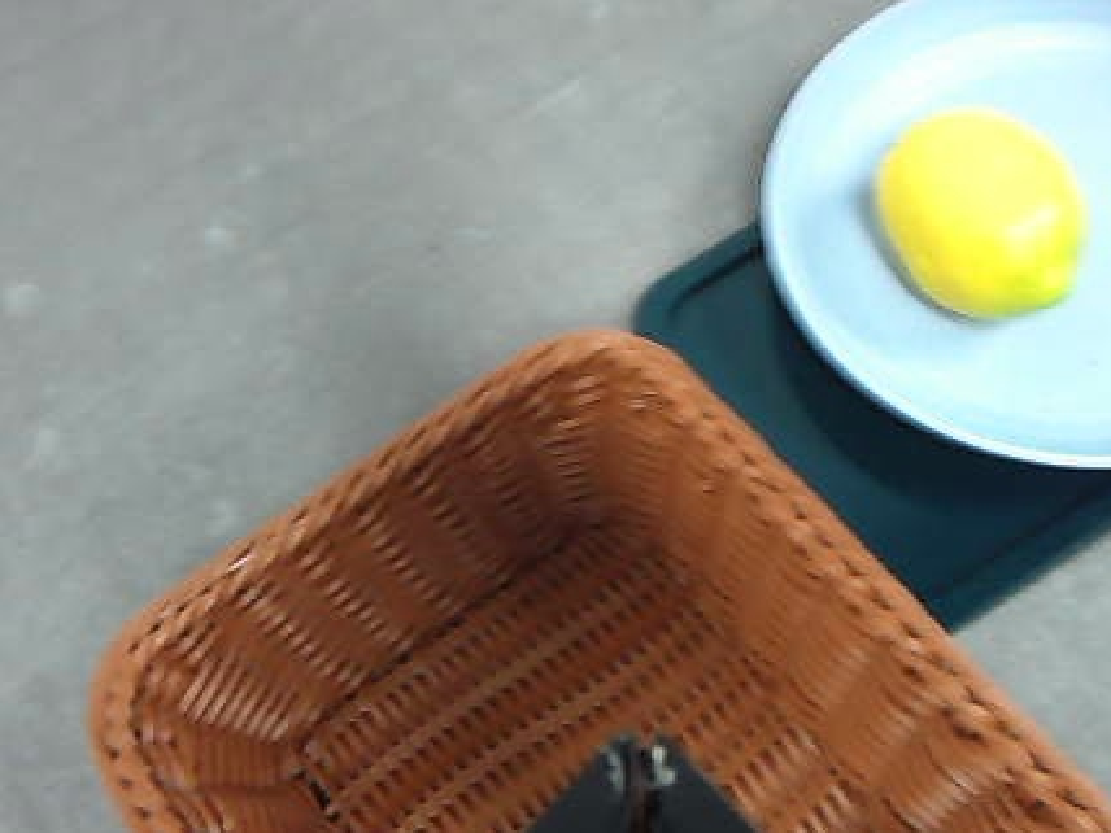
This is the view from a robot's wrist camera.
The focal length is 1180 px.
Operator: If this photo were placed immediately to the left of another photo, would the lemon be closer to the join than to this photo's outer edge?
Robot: yes
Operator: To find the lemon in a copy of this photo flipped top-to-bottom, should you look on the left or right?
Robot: right
